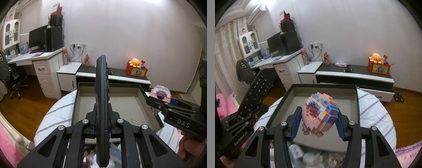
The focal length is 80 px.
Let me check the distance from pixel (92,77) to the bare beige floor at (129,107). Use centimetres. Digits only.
84.6
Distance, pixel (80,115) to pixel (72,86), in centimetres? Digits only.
101.0
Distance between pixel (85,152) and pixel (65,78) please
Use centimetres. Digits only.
110.8
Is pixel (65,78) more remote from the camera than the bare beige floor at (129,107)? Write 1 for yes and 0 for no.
1
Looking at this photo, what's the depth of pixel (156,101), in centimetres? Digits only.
11.7
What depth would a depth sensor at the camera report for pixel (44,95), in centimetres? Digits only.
117.5
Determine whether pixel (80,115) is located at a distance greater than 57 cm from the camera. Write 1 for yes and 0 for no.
0
